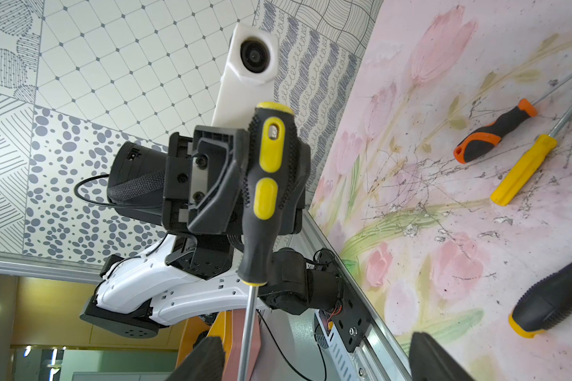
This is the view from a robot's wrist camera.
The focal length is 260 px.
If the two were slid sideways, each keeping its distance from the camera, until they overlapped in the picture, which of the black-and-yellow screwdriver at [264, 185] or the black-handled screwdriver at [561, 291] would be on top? the black-and-yellow screwdriver
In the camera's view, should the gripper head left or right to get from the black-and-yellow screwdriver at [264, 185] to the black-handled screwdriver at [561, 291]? right
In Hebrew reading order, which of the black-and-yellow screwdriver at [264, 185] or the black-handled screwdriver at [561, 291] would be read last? the black-and-yellow screwdriver
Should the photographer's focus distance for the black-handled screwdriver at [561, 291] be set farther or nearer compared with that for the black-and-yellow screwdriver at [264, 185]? farther
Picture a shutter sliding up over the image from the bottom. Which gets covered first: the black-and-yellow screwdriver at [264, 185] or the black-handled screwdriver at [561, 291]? the black-handled screwdriver
